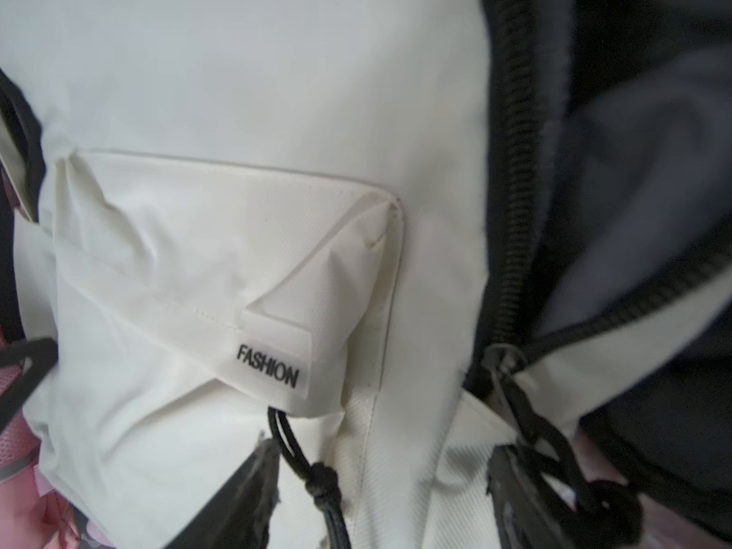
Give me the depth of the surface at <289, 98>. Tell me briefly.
Estimated at 9.7 cm.
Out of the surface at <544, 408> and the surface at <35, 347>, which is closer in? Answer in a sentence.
The surface at <544, 408> is closer.
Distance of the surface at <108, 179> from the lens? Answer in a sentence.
Its depth is about 15.3 cm.
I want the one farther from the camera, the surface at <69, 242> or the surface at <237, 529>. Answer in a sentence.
The surface at <69, 242> sits farther back.
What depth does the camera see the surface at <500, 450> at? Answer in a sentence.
I'd say 8.5 cm.
